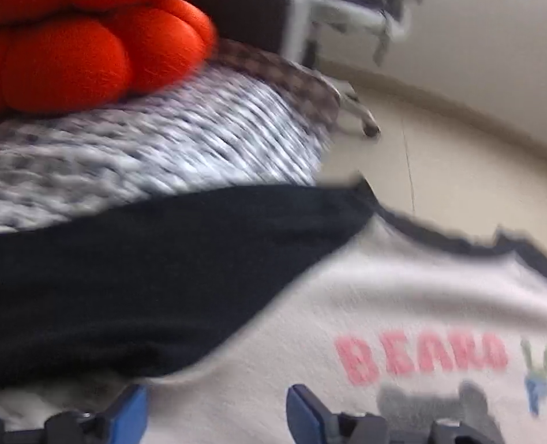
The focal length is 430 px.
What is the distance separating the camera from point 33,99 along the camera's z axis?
0.374 meters

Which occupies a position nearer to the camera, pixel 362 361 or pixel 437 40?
pixel 362 361

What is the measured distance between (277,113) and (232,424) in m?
0.484

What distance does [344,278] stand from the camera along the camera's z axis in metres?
0.242

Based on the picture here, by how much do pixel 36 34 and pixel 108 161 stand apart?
0.198m

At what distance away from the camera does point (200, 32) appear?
516 millimetres

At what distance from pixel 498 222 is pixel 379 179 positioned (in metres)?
0.431

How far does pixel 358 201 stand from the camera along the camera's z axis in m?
0.295

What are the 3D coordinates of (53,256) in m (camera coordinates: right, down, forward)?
(-0.125, 0.017, 0.223)

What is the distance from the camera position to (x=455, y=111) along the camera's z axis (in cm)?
205.8

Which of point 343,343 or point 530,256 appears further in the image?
point 530,256

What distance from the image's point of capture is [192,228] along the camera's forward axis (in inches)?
9.71

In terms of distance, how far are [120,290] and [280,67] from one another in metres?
0.519

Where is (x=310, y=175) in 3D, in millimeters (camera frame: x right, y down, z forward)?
(49, -61, 557)

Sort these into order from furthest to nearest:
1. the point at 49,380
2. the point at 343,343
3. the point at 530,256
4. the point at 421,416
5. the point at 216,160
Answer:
the point at 216,160 > the point at 530,256 > the point at 343,343 > the point at 421,416 > the point at 49,380

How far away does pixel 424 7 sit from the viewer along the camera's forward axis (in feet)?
6.052

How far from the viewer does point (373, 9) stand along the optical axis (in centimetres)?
130.7

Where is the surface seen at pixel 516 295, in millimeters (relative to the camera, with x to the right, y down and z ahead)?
(171, 44, 264)

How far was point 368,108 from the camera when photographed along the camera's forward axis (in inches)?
72.26

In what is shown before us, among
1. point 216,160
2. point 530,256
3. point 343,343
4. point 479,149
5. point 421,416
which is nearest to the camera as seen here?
point 421,416

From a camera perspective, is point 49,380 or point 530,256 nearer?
point 49,380

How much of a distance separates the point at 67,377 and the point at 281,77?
0.563 m

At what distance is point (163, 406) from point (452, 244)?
0.229 m
